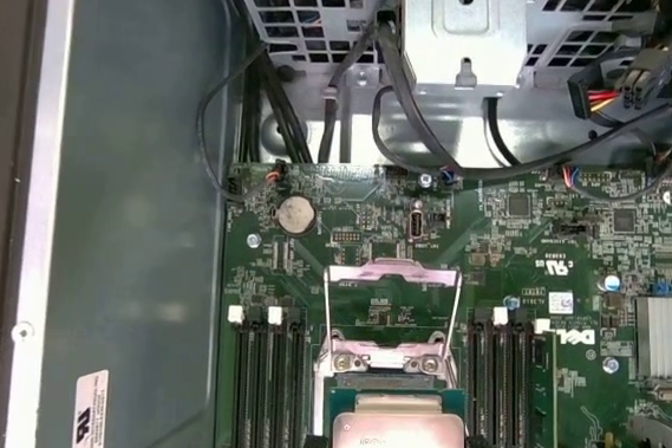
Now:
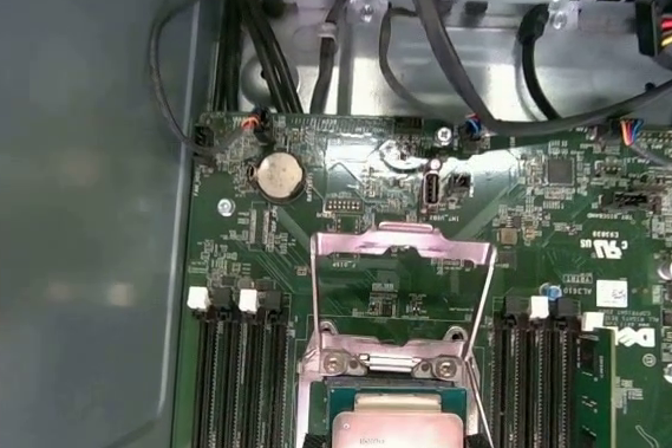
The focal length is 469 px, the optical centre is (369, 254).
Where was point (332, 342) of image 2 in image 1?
[340, 346]
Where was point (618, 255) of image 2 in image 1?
[565, 272]
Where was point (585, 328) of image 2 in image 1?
[536, 331]
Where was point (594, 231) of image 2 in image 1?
[546, 253]
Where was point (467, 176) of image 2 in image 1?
[443, 213]
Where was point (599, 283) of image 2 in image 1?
[550, 294]
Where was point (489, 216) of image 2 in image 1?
[462, 243]
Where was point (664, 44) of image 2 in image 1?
[592, 110]
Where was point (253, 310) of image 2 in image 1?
[278, 322]
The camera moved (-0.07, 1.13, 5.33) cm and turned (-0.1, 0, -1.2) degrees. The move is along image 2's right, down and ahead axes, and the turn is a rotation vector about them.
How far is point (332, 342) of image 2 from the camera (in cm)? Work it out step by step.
In image 1: (340, 346)
Lens distortion: small
Without the rotation = (340, 346) rotated by (0.1, 0, 1.2) degrees = (338, 345)
Disparity in x = 338 - 332 = 6 px, too small to triangulate
Depth by eye ~ 18.9 cm
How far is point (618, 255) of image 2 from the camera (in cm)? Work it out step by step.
In image 1: (565, 272)
Lens distortion: small
Without the rotation = (565, 272) rotated by (0.1, 0, 1.2) degrees = (565, 275)
Disparity in x = 565 - 618 = -53 px
Pixels from centre = 565 - 369 = 196 px
Depth = (focal length * move right - pixels from centre * move ahead) / disparity = (469 * (-0.07) - 196 * 5.33) / (-53) = (-32.83 - 1044.68) / (-53) = -1077.51 / (-53) = 20.3 cm
